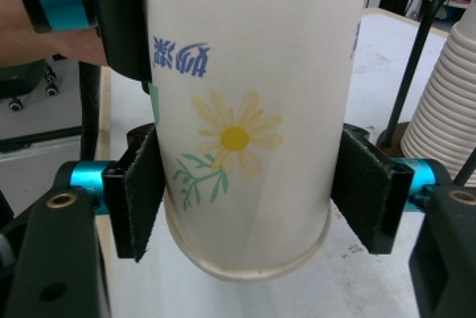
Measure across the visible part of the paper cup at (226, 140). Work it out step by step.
Physical size ≈ 5.6 cm
Edge pixels: (159, 140), (339, 140)
Size in the image = 339 − 159 = 180 px
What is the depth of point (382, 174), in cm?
7.9
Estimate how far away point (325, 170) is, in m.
0.091
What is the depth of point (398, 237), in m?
0.196
